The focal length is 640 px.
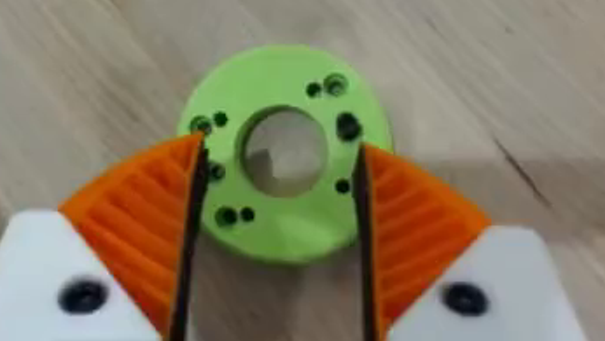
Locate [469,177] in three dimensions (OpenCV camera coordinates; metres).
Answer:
(0.069, 0.003, 0.274)

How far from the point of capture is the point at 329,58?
260 millimetres

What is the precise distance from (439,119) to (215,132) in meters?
0.095

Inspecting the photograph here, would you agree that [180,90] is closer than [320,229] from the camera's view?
No

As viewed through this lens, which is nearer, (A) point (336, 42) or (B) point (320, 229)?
(B) point (320, 229)

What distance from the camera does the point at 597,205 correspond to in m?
0.270

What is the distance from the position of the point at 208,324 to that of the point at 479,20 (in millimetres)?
175

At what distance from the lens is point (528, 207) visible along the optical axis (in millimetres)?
271

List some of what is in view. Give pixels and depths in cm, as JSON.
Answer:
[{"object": "green disc", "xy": [285, 173], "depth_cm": 27.4}]

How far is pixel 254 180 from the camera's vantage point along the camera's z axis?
0.274 metres

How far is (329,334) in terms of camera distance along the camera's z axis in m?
0.271

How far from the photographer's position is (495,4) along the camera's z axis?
280mm

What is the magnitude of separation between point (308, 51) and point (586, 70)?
0.118 m

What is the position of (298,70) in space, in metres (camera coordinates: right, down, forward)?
(-0.002, -0.041, 0.260)

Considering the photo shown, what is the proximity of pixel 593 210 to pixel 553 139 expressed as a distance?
33 mm

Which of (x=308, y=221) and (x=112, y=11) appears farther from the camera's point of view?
(x=112, y=11)

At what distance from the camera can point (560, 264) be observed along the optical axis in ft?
0.882

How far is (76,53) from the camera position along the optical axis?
28.7 cm
